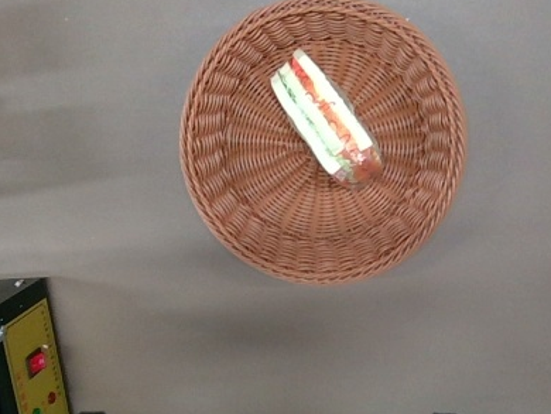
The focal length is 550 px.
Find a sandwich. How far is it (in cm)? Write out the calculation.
Pixel: (325, 117)
Endpoints: (301, 135), (348, 103)
Size in the image = sqrt((348 - 301)^2 + (135 - 103)^2) = 57 px
Physical size: about 5.2 cm
Depth = focal length * physical size / size in the image = 550 * 5.2 / 57 = 50.2 cm
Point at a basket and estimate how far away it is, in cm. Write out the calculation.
Pixel: (242, 182)
Endpoints: (180, 138), (465, 138)
Size in the image = 465 - 180 = 285 px
Physical size: about 29.1 cm
Depth = focal length * physical size / size in the image = 550 * 29.1 / 285 = 56.2 cm
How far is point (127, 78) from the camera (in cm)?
60.3
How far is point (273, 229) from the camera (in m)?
0.62
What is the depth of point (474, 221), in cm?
63.1
